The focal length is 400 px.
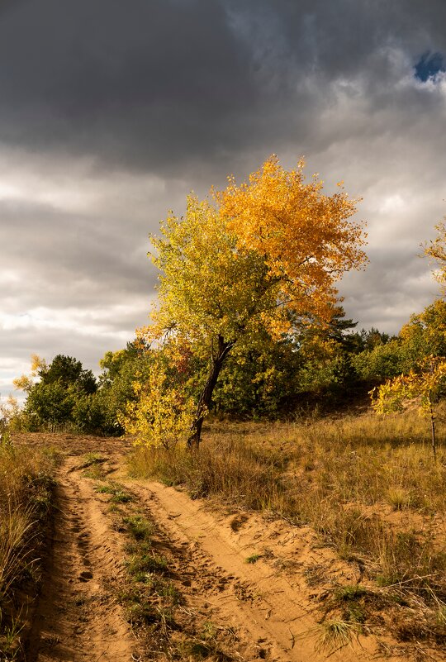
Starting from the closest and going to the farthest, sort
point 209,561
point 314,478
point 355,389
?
point 209,561 → point 314,478 → point 355,389

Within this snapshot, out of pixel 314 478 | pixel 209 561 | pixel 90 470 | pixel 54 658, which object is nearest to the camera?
pixel 54 658

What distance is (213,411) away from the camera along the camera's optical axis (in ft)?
87.8

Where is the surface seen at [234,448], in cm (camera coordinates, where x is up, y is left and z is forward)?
(-379, -39, 1284)

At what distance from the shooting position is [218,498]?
8664 millimetres

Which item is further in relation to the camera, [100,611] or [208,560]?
[208,560]

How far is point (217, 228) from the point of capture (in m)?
14.4

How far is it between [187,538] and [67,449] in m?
11.0

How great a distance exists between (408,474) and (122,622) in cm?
732

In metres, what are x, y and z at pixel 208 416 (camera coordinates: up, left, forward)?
(-5.61, 0.95, 26.17)

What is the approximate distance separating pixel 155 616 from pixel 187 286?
33.8 feet

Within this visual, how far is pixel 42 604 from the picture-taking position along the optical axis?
4750 mm

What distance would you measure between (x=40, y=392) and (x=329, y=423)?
17.9 m

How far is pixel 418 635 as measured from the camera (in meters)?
4.07

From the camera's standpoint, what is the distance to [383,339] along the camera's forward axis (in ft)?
201

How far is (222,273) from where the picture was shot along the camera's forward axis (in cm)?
1371

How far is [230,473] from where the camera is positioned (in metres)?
9.58

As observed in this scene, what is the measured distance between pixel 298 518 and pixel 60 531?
4.32 metres

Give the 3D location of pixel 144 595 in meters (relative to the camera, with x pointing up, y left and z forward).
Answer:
(-3.34, 0.99, 5.02)

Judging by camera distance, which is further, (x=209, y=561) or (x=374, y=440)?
(x=374, y=440)

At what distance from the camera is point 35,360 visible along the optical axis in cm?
6806

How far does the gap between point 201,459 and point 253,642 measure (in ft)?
22.3

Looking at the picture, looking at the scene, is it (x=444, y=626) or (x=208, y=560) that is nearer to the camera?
(x=444, y=626)
